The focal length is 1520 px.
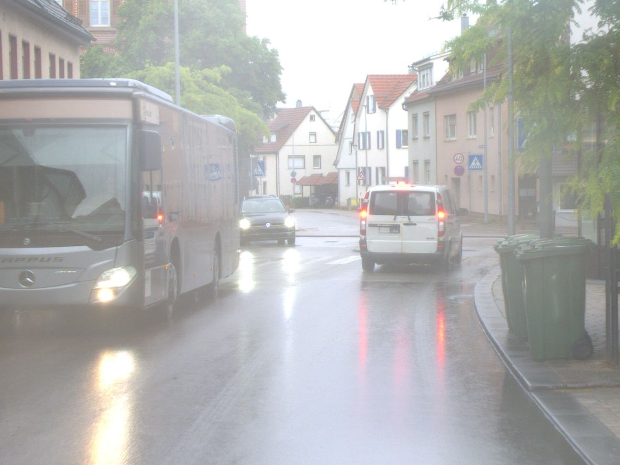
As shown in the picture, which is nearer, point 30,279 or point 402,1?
point 402,1

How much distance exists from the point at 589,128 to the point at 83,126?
6.77 metres

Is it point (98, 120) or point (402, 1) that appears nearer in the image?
point (402, 1)

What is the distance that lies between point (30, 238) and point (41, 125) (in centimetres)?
130

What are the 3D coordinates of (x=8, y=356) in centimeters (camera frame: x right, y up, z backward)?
(-341, -140, -1722)

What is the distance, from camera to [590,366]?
13.4 metres

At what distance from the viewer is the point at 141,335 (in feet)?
57.5

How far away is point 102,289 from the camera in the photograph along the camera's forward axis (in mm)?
17247

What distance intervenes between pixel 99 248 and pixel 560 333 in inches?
229

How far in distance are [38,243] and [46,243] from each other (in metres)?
0.10

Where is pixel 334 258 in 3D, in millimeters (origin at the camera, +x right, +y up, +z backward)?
(609, -624, -37091)

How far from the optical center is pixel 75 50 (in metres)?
45.8

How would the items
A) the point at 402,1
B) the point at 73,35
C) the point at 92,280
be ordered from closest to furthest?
the point at 402,1 < the point at 92,280 < the point at 73,35

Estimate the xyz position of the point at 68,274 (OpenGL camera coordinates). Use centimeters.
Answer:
(-273, -47, -1723)

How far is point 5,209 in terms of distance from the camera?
62.6 feet

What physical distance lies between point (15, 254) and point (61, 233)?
573 millimetres

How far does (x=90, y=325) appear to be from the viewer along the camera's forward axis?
17205 millimetres

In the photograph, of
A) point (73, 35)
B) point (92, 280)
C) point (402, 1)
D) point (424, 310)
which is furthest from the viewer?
point (73, 35)

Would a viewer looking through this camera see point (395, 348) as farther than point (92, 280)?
Yes

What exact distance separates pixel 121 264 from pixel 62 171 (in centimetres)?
124

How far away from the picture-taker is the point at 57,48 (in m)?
42.4

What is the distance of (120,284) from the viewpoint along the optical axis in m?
17.3

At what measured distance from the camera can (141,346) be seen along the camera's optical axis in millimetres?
16957
